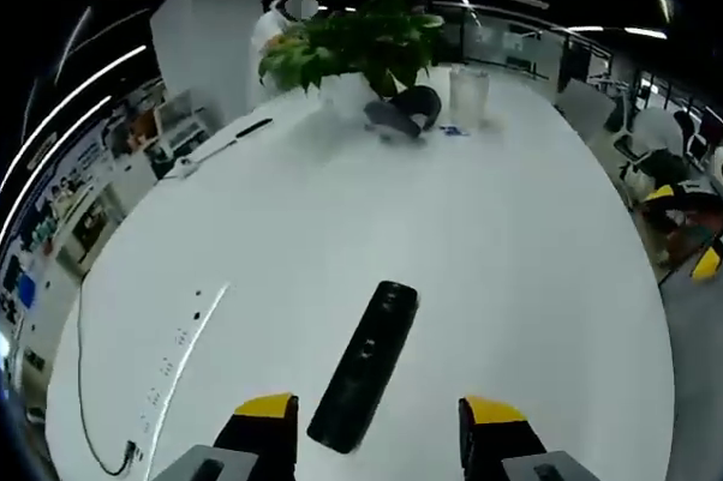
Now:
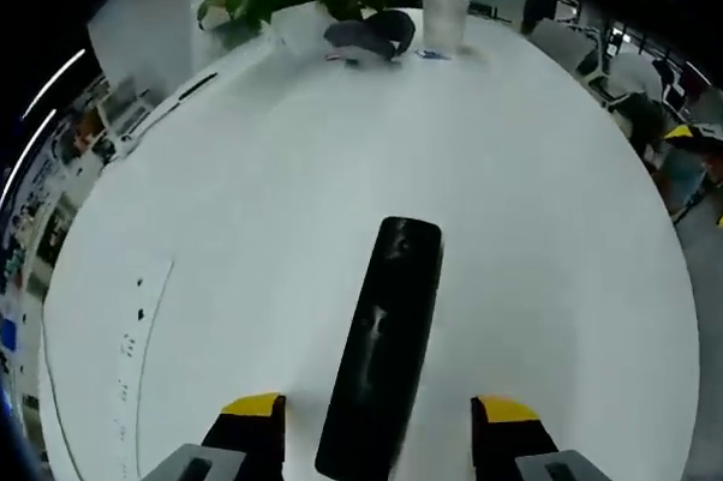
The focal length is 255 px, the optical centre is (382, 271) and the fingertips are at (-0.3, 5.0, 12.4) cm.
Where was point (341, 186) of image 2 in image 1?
[363, 245]
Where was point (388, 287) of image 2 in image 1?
[377, 326]
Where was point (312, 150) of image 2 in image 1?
[345, 213]
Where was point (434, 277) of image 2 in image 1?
[407, 323]
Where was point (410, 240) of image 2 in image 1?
[395, 297]
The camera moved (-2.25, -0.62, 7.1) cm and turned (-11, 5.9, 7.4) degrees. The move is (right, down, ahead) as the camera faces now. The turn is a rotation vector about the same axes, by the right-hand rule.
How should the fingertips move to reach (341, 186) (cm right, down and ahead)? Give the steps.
In image 1: (363, 245)
Lens distortion: too large to triangulate
Depth by eye ≈ 18.8 cm
Right of the camera ≈ -3.1 cm
Down from the camera ≈ -6.6 cm
From the fingertips = (right, down, depth) - fingertips = (-3.1, -6.6, 18.8) - (-0.3, 5.0, 12.4) = (-2.8, -11.6, 6.4) cm
Would closing now pinch that exact spot? no
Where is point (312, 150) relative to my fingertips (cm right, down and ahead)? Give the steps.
In image 1: (345, 213)
Lens distortion: too large to triangulate
Depth by eye ≈ 20.8 cm
Right of the camera ≈ -6.3 cm
Down from the camera ≈ -11.0 cm
From the fingertips = (right, down, depth) - fingertips = (-6.3, -11.0, 20.8) - (-0.3, 5.0, 12.4) = (-6.0, -16.0, 8.4) cm
Would closing now pinch that exact spot? no
